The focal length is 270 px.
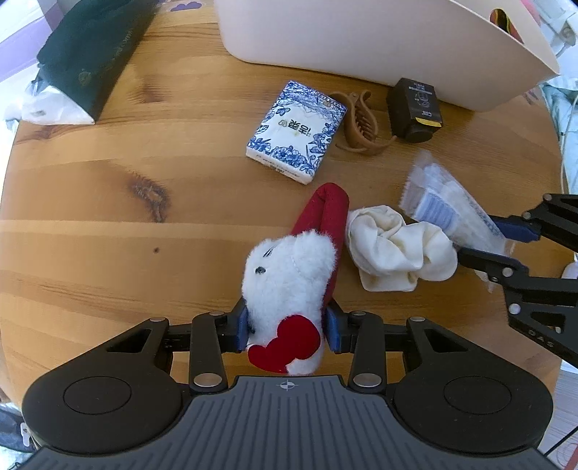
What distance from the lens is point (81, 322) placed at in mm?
144

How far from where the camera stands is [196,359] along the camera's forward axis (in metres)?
0.069

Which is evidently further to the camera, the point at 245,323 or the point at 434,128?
the point at 434,128

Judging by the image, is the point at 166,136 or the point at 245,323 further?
the point at 166,136

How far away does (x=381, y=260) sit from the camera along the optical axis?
14.3 centimetres

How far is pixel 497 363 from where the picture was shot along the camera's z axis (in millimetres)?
54

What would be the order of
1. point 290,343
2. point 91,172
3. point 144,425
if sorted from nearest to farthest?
point 144,425, point 290,343, point 91,172

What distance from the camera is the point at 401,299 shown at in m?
0.173

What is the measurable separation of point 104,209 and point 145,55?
144 millimetres

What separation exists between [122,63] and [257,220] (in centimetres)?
19.3

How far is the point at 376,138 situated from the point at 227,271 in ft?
0.448

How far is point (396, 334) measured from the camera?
0.088 metres

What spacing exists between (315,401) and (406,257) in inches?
4.35

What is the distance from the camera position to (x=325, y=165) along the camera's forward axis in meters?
0.179

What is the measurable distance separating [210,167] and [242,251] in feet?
0.198

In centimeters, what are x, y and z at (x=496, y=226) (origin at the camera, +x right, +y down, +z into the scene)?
(14.6, -0.7, 14.9)

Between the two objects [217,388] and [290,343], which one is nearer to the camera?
[217,388]

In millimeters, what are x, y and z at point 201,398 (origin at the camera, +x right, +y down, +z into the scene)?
(-21, 38, 53)

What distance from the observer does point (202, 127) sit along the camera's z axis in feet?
0.568

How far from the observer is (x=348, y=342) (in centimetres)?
9.8

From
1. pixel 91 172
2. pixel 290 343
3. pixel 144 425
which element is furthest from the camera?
pixel 91 172

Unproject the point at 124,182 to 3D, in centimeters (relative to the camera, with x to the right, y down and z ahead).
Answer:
(-11.5, -3.7, 16.3)

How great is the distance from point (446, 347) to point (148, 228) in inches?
6.93
